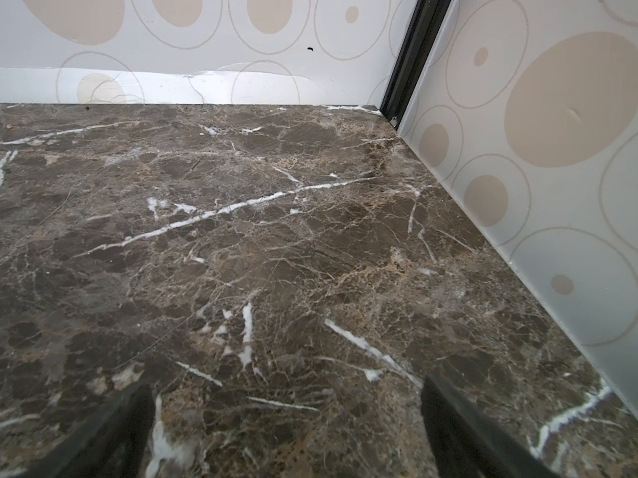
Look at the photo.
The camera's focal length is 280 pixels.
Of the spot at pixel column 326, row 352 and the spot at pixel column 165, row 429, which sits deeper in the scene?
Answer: spot at pixel column 326, row 352
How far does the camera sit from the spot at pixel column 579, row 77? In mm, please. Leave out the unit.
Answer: 270
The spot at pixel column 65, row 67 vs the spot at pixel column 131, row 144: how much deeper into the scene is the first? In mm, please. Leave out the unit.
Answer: 42
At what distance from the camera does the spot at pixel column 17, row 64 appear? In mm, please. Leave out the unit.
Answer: 297
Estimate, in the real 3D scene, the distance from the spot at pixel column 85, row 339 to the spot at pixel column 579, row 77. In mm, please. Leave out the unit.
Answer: 425
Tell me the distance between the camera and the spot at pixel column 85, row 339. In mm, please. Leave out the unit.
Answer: 155
